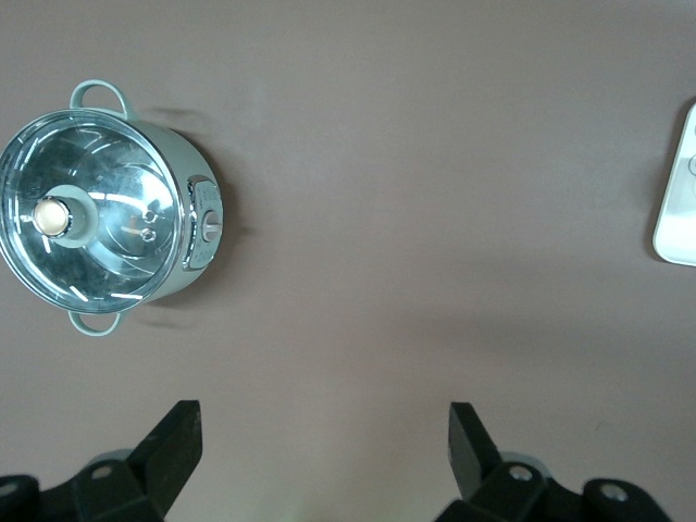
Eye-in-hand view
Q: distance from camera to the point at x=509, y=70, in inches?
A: 21.8 inches.
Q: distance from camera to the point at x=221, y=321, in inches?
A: 25.3 inches.
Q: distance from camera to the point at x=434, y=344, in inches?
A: 24.4 inches.
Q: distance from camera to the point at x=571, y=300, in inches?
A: 23.4 inches.
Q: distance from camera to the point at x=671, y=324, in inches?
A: 23.1 inches.
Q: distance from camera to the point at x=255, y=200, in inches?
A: 24.0 inches.
